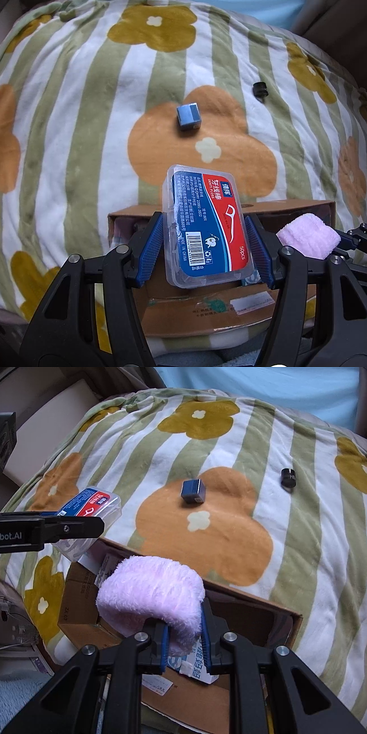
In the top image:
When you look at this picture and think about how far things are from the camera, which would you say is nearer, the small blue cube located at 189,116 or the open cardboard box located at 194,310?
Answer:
The open cardboard box
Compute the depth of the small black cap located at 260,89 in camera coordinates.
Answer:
About 39cm
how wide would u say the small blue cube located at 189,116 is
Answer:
About 4cm
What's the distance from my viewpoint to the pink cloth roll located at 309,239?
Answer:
About 14cm
